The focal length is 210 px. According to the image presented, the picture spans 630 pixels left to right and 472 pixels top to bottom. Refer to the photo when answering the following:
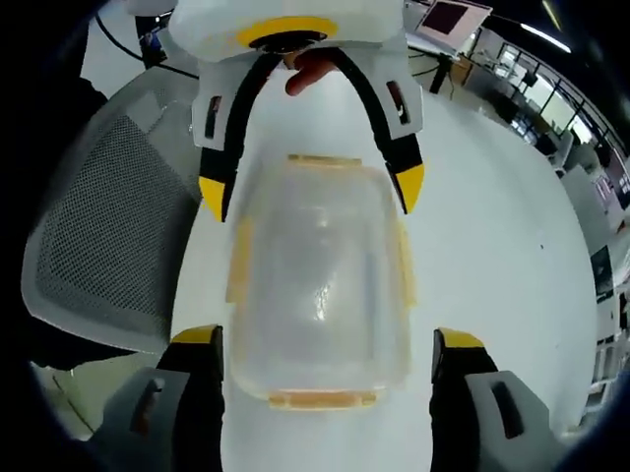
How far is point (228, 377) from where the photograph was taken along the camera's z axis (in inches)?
5.81

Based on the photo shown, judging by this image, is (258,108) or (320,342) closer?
(320,342)

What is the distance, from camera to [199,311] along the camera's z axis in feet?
0.563

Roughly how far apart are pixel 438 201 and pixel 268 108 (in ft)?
1.079

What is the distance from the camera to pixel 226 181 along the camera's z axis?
0.400 ft

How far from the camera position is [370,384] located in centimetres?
15.4

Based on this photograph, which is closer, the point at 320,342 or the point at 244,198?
the point at 320,342

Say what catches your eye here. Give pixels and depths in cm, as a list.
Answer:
- container [320, 285]: 19.3 cm

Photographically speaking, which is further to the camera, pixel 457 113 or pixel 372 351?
pixel 457 113

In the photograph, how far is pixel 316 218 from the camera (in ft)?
0.735

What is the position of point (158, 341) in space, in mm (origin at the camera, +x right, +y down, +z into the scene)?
(-169, 105, 146)

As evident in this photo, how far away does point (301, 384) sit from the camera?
0.498 ft

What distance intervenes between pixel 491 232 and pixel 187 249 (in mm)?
406

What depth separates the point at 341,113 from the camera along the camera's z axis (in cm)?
32.4

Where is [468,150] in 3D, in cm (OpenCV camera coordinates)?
(29.6, -18.1, 32.3)

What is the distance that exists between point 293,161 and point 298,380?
25.0 cm

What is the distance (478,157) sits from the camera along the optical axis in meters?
0.319

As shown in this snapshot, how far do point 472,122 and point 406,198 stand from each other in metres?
0.545
